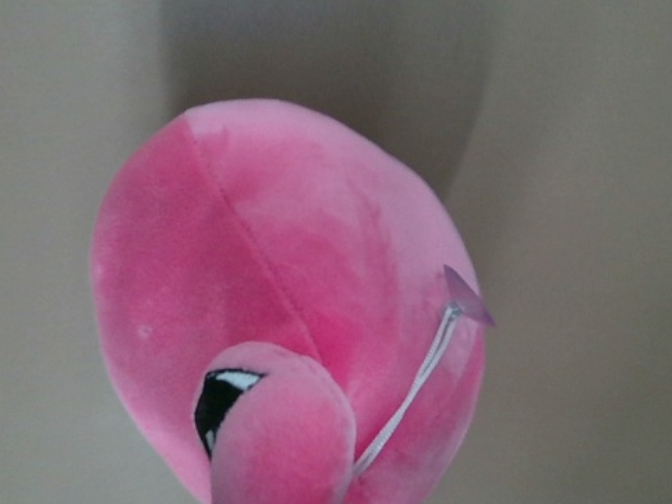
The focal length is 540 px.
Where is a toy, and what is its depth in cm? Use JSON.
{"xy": [292, 311], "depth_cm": 16.5}
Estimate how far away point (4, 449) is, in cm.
38.5
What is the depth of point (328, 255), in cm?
17.2
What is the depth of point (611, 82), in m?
0.29
